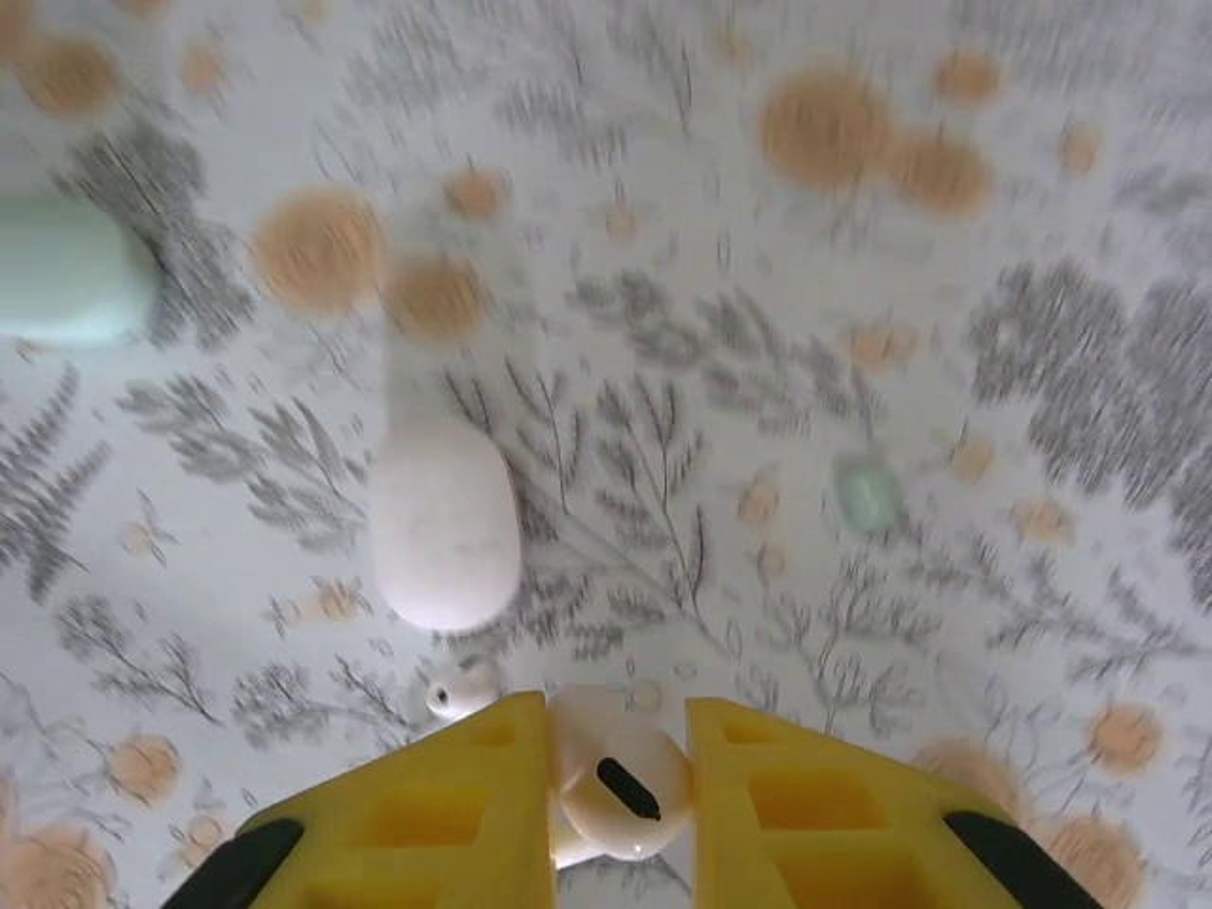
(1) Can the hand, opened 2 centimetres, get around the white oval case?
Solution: No.
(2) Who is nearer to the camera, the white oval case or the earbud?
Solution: The earbud.
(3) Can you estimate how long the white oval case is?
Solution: ~5.8 centimetres.
